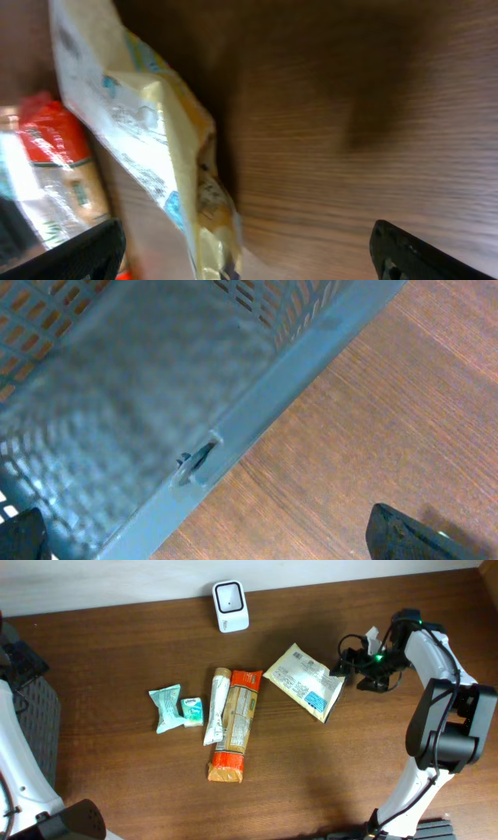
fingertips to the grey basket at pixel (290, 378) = 2.6 inches.
